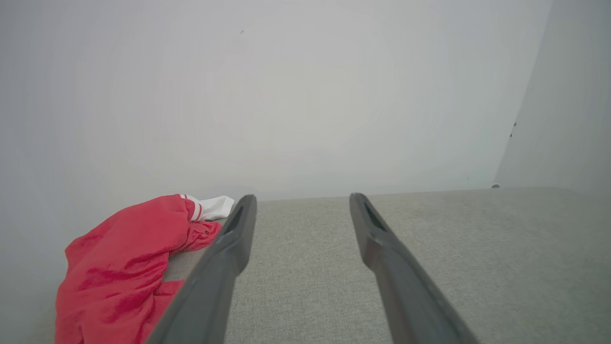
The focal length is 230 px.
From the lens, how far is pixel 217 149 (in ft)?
1.89

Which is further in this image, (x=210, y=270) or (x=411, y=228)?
(x=411, y=228)

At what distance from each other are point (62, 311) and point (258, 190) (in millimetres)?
439

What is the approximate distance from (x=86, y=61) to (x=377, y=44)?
634mm

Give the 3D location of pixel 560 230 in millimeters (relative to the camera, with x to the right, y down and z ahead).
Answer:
(421, 105, 362)

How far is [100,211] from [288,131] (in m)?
0.54

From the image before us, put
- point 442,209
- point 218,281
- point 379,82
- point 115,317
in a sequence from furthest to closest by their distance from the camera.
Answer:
point 379,82, point 442,209, point 115,317, point 218,281

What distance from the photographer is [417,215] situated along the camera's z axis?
0.41m

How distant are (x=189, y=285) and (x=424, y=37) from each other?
0.67 meters

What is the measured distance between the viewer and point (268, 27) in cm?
48.9

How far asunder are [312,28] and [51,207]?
0.80 meters

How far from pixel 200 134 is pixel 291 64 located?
0.27m

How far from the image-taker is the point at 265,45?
501 mm

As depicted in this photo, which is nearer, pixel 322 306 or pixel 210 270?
pixel 210 270

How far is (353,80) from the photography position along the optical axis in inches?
22.09

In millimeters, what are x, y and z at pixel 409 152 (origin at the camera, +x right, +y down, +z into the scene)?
(298, -41, 663)

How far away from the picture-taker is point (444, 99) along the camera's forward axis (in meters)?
0.62

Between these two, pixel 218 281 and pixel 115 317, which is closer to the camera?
pixel 218 281

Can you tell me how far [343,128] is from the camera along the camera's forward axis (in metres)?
0.60

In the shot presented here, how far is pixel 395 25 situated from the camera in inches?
20.79

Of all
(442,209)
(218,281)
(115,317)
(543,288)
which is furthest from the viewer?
(442,209)

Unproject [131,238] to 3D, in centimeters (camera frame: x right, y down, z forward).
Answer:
(-21.5, 8.9, 28.3)

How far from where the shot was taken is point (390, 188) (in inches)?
27.46
